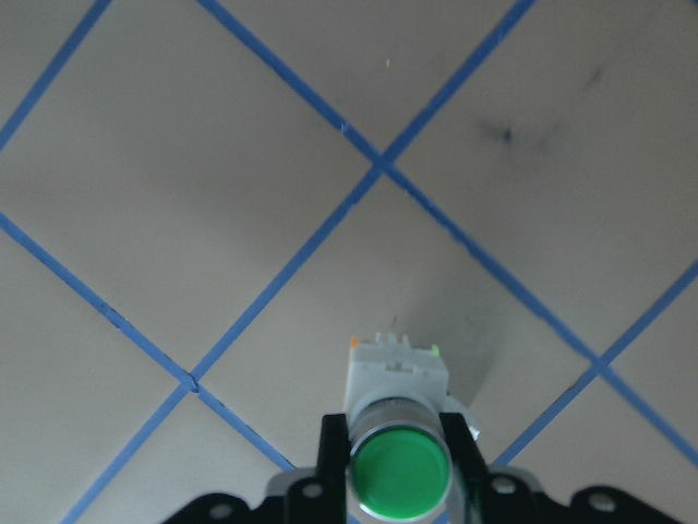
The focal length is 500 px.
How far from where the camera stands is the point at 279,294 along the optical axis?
0.406 meters

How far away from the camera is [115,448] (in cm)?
42.7

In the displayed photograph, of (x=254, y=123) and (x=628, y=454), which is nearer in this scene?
(x=254, y=123)

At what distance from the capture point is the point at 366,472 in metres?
0.122

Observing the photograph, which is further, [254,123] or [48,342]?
[48,342]

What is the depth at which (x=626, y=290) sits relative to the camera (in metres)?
0.398

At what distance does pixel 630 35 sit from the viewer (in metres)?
0.373

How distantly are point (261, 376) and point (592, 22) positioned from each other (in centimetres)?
37.4

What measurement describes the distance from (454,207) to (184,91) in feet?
0.744

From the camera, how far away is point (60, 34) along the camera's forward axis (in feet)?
1.261

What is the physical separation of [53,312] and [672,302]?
499mm

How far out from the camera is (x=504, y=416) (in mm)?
415

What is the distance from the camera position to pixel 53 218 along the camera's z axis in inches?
15.86

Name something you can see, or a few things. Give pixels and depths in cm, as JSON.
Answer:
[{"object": "button", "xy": [397, 431], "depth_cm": 12.2}, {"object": "brown table", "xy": [218, 197], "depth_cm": 39.8}]

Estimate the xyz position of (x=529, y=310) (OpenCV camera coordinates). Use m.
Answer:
(0.139, 0.041, 0.403)

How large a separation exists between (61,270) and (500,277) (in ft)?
1.158

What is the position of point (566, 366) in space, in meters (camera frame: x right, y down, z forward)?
(0.171, 0.087, 0.408)

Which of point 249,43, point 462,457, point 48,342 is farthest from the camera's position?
point 48,342
